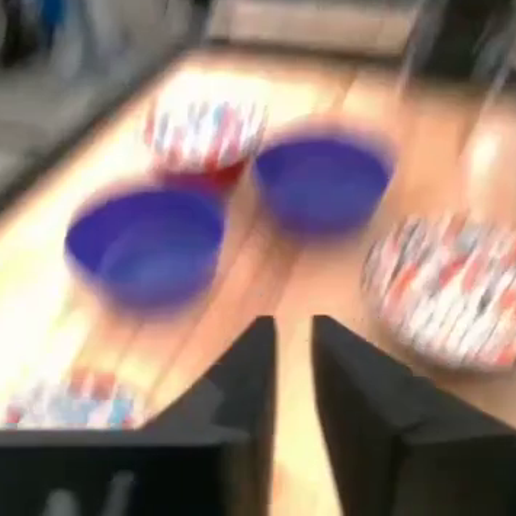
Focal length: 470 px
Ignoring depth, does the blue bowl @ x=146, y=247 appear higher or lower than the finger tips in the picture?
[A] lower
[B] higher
[B] higher
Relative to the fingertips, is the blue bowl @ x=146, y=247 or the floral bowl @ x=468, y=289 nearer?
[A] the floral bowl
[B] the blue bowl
[A] the floral bowl
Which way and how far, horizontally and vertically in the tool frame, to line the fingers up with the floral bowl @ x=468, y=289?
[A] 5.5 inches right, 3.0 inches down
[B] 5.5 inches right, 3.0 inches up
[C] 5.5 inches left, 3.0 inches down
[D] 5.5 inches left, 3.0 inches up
[A] 5.5 inches right, 3.0 inches down
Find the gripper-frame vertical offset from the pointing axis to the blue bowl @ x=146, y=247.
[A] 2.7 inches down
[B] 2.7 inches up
[A] 2.7 inches down
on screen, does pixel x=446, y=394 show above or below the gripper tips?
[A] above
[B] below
[B] below
